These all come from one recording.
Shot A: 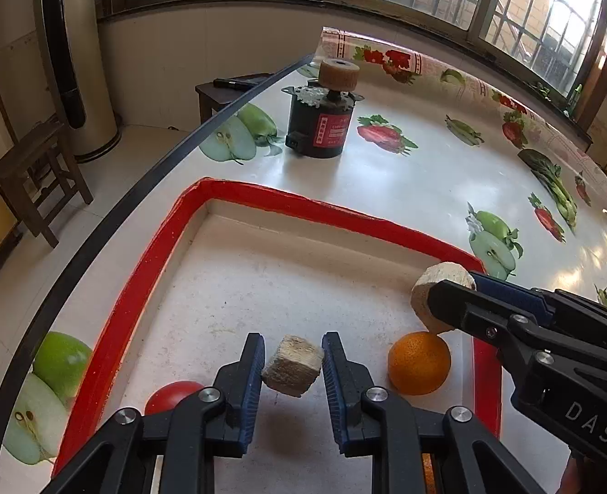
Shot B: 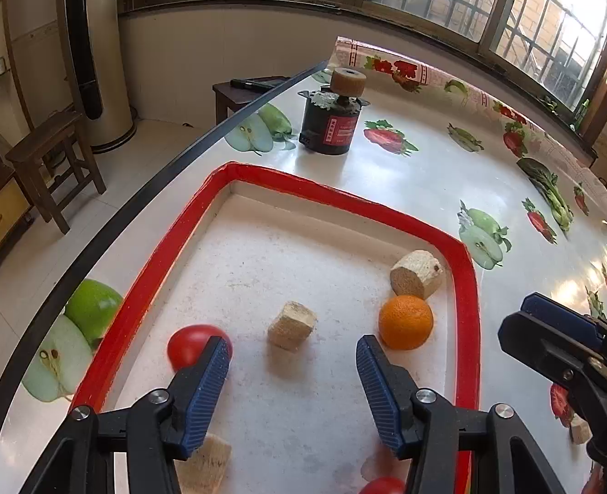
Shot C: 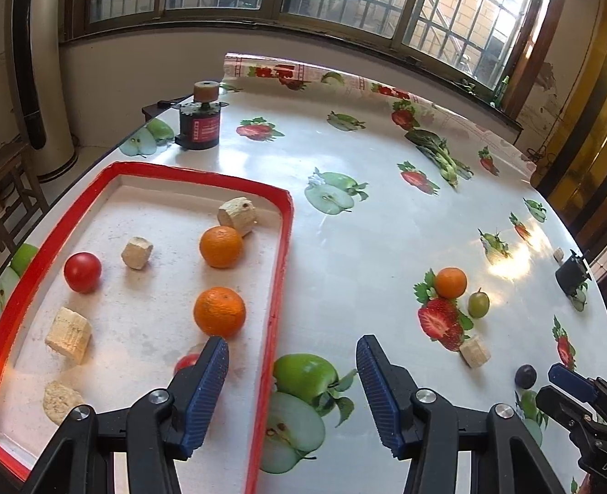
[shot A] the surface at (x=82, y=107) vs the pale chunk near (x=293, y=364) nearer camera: The pale chunk near (x=293, y=364).
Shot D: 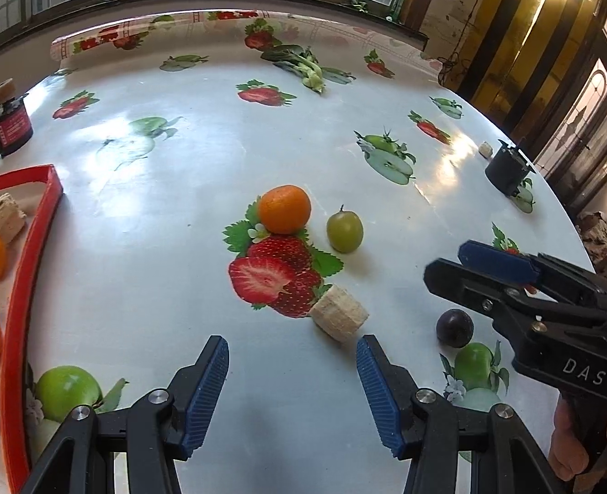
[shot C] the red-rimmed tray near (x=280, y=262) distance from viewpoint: 22.7 centimeters.
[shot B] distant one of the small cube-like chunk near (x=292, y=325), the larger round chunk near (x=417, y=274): The larger round chunk.
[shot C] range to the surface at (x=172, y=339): 17.6 centimeters.
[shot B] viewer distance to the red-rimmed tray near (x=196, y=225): 18.0 centimeters.
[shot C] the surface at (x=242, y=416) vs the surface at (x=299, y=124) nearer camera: The surface at (x=242, y=416).
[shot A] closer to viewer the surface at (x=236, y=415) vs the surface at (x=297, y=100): The surface at (x=236, y=415).
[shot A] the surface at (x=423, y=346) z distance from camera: 12.4 centimeters.
